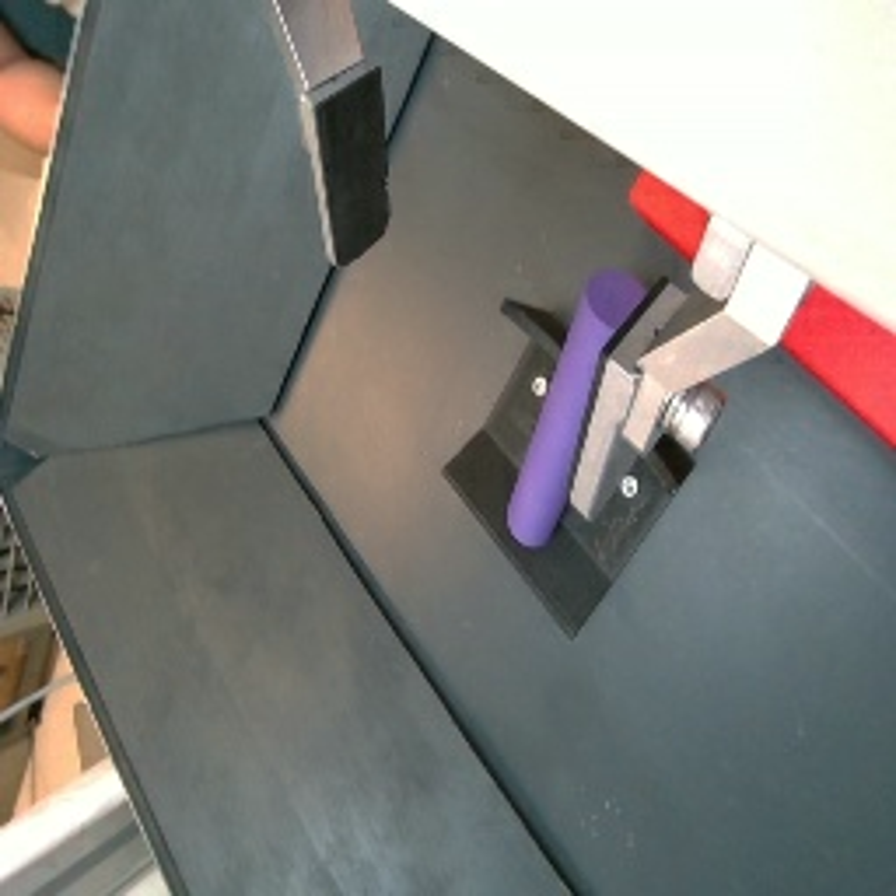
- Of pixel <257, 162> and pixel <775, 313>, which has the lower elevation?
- Of pixel <257, 162> and pixel <775, 313>, pixel <257, 162> is lower.
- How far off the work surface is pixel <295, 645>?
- Measured up from the work surface, pixel <295, 645> is at 5.5 centimeters.
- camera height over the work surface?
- The lens's height over the work surface is 36.2 centimeters.
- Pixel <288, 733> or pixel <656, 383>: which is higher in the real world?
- Of pixel <288, 733> and pixel <656, 383>, pixel <656, 383> is higher.
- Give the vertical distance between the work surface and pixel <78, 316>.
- Relative to the work surface, the height of pixel <78, 316> is 11.9 centimeters.
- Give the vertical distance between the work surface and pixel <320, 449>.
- Measured up from the work surface, pixel <320, 449> is at 0.0 centimeters.
